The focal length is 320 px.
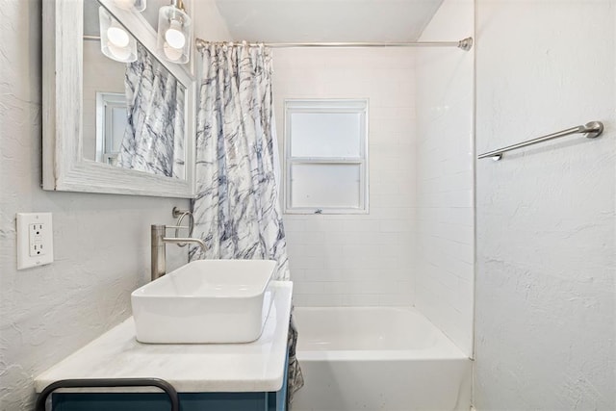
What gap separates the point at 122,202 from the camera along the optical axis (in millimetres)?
1095

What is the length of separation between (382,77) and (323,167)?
0.86 meters

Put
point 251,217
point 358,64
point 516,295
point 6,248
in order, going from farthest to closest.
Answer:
1. point 358,64
2. point 251,217
3. point 516,295
4. point 6,248

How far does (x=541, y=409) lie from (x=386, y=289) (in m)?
1.42

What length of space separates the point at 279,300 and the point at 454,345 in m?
1.19

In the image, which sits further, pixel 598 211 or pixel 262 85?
pixel 262 85

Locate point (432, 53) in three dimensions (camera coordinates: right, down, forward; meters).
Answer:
(0.86, -1.05, 2.23)

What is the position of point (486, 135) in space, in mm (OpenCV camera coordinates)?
(876, -345, 1591)

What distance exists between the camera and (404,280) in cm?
259

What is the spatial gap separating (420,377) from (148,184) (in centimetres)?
164

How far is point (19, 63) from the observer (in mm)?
687

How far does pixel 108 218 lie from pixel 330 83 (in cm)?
205

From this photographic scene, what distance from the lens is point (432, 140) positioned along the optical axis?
2238 millimetres

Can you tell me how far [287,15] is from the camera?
220 cm

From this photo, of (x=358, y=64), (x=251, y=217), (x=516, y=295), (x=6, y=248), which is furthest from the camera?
(x=358, y=64)

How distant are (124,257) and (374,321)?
200 centimetres

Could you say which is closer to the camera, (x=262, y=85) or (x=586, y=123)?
(x=586, y=123)

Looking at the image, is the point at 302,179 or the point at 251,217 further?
the point at 302,179

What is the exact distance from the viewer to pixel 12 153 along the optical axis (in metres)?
0.67

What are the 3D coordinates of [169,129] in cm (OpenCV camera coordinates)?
(-62, -34, 145)

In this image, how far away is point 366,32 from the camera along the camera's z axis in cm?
240

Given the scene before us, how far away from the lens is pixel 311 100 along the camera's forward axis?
2617 millimetres

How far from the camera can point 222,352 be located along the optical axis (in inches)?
32.4
